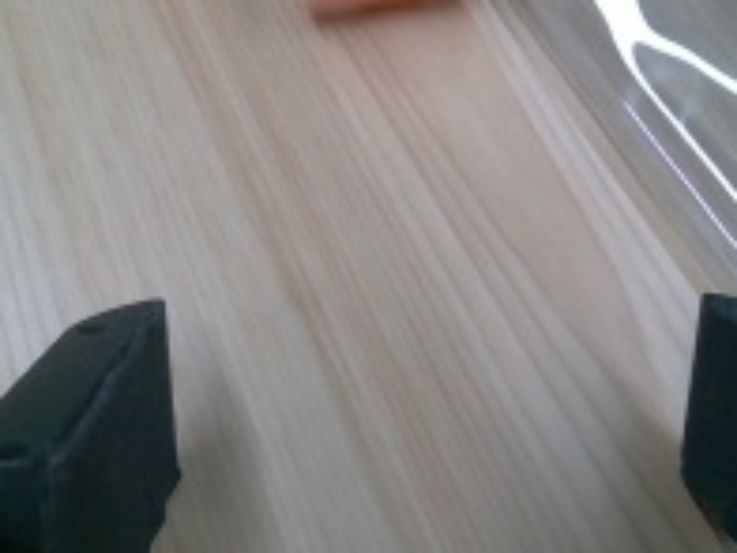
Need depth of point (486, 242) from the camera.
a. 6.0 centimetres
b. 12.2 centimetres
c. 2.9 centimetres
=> b
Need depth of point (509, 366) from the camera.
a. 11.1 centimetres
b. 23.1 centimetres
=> a
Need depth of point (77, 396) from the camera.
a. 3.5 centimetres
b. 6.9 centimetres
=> b
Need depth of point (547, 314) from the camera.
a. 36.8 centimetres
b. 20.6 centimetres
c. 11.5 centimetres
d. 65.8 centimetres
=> c
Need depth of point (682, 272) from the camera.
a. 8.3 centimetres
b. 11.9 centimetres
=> b
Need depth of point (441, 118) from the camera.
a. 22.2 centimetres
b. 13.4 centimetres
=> b
